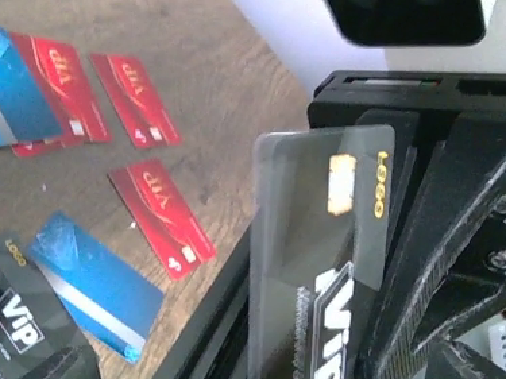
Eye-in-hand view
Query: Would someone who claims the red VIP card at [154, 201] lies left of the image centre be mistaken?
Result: No
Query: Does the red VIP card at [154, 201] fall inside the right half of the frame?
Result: No
